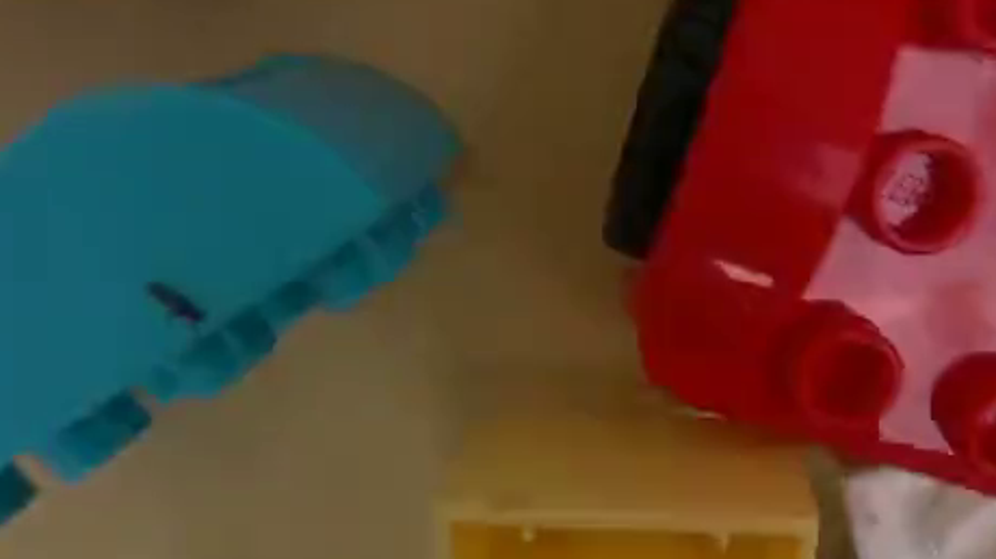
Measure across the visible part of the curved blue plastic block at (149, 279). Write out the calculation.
True span ≈ 2.6 cm
Endpoints: (48, 114), (219, 391)
Span in pixels = sqrt((219 - 48)^2 + (391 - 114)^2) = 326 px
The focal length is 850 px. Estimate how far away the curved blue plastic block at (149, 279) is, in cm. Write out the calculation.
Distance = focal length * true span / span in pixels = 850 * 2.6 / 326 = 6.8 cm
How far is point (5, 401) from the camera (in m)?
0.073
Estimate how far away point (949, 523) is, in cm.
9.2
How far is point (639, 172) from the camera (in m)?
0.073
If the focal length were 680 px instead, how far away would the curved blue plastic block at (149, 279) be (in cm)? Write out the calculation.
Distance = focal length * true span / span in pixels = 680 * 2.6 / 326 = 5.4 cm
